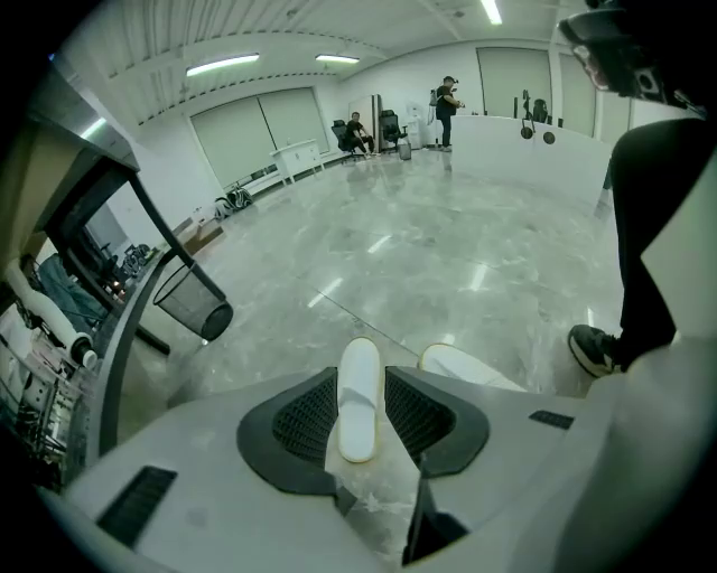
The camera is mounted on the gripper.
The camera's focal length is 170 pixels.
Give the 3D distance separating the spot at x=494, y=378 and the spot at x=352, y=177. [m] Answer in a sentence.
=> The distance from the spot at x=494, y=378 to the spot at x=352, y=177 is 2.511m.
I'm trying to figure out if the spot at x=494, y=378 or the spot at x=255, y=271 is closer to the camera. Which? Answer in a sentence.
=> Checking the spot at x=494, y=378 against the spot at x=255, y=271, the one with less depth is the spot at x=494, y=378.
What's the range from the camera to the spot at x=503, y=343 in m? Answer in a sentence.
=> In this image, the depth of the spot at x=503, y=343 is roughly 0.337m.
